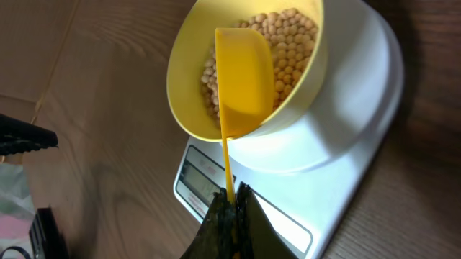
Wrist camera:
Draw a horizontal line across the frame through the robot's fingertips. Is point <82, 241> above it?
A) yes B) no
B
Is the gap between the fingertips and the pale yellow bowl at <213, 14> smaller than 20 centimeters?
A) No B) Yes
B
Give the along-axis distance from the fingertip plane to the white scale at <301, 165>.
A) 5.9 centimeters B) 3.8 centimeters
A
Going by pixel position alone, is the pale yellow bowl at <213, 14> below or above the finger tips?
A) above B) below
A
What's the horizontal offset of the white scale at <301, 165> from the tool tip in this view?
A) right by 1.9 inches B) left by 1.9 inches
A
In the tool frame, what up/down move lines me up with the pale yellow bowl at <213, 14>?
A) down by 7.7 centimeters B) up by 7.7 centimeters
B
